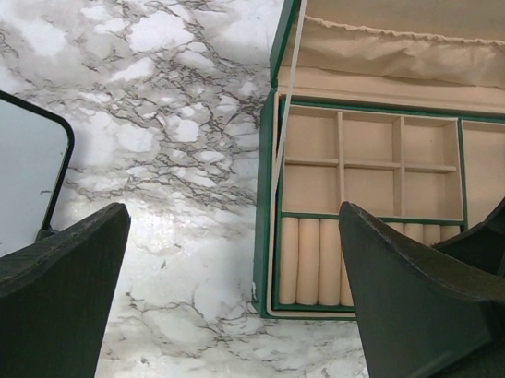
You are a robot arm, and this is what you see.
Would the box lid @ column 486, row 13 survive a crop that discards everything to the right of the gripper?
no
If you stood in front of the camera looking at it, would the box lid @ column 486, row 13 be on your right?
no
